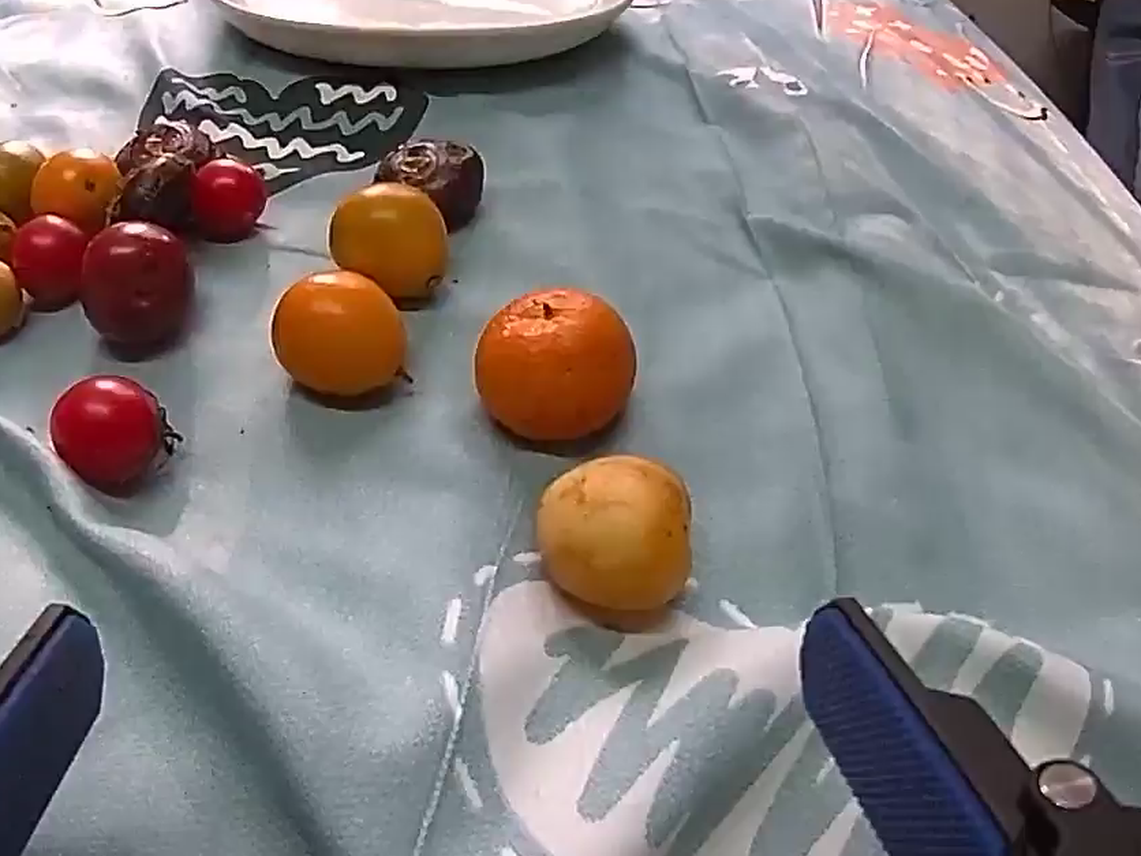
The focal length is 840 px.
Q1. Would sliding the red tomato located at <107, 425> rightward in the image start closing the horizontal gap to the yellow fruit located at <614, 518>?
A1. yes

Q2. Which half of the picture would contain the red tomato located at <107, 425>, right or left, after a flip that keeps the top and bottom edges where they are?
A2. right

